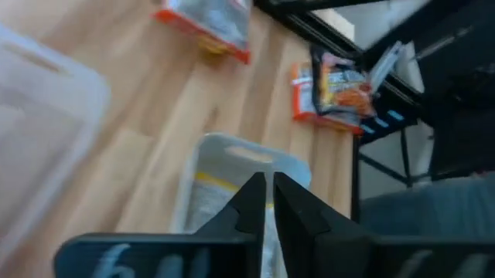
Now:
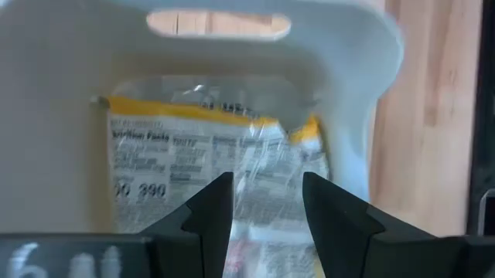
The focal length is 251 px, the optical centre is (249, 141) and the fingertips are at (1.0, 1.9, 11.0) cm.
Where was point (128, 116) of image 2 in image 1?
[202, 180]
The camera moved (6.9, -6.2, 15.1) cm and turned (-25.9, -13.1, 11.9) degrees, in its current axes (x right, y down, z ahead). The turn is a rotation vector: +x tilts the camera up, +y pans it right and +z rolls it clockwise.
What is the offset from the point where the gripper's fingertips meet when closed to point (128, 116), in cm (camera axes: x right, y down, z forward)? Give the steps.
Match in image 1: (202, 180)
Lens distortion: small
Without the rotation = (202, 180) rotated by (25.9, 13.1, -11.9) degrees = (257, 68)
Parallax in x = 257 - 128 = 129 px
Pixels from centre = 257 - 249 = 8 px
Depth = (focal length * move right - pixels from centre * move ahead) / parallax = (251 * 6.9 - 8 * 15.1) / 129 = (1731.9 - 120.8) / 129 = 1611.1 / 129 = 12.5 cm
Right of the camera = (x - centre x) * depth / focal length = (128 - 249) * 12.5 / 251 = -6.0 cm
Down from the camera = (y - centre y) * depth / focal length = (116 - 141) * 12.5 / 251 = -1.2 cm
From the fingertips = (right, down, depth) - fingertips = (-6.0, -1.2, 12.5) - (1.0, 1.9, 11.0) = (-7.0, -3.1, 1.5) cm
Would the fingertips close on that exact spot? no
